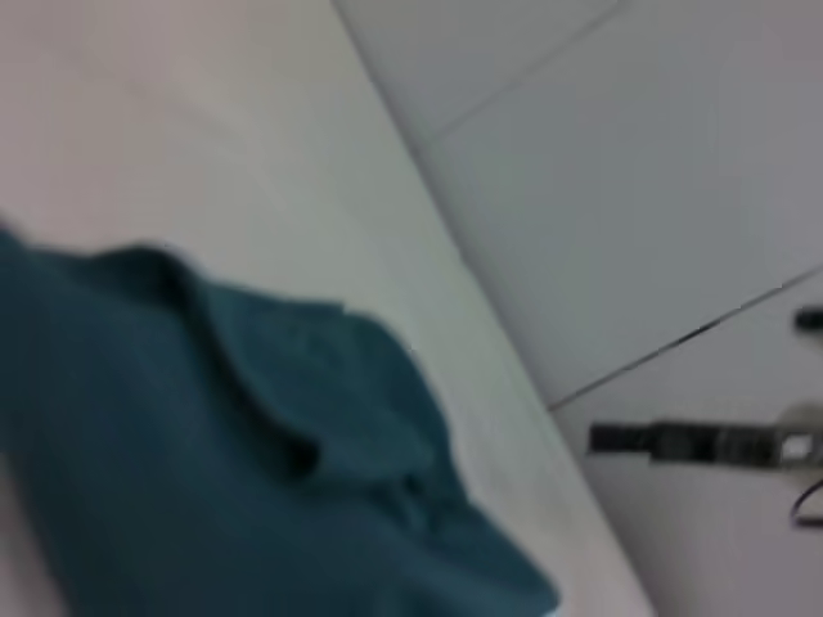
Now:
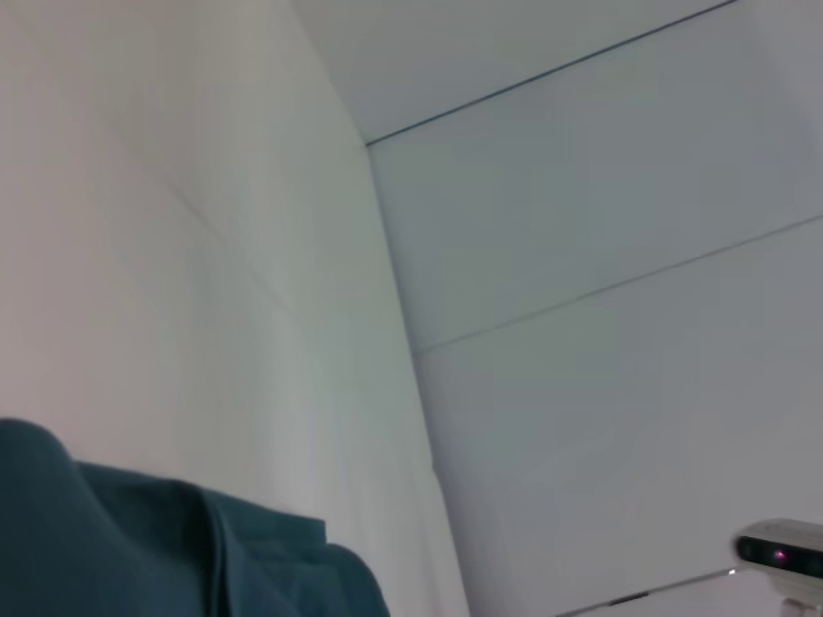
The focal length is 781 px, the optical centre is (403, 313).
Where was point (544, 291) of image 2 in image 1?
[539, 36]
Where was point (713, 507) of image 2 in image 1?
[765, 221]
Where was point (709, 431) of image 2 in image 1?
[748, 141]
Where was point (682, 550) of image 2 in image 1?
[739, 275]
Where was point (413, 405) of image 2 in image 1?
[426, 202]
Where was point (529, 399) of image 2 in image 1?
[547, 162]
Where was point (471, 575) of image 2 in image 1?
[527, 354]
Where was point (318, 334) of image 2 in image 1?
[289, 153]
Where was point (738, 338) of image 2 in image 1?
[765, 28]
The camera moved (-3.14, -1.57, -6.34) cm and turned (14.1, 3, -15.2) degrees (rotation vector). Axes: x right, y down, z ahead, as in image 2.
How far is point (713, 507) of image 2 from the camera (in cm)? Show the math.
In image 1: (765, 221)
Lens distortion: small
With the camera's turn undone = (765, 221) rotated by (-14.1, -3, 15.2) degrees = (708, 504)
Shift in x = 708 - 713 = -5 px, too small to triangulate
Depth by eye ≈ 90.9 cm
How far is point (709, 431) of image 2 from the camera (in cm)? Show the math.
In image 1: (748, 141)
Lens distortion: small
With the camera's turn undone = (748, 141) rotated by (-14.1, -3, 15.2) degrees = (704, 423)
Shift in y = 423 - 431 = -8 px, too small to triangulate
Depth by eye ≈ 94.5 cm
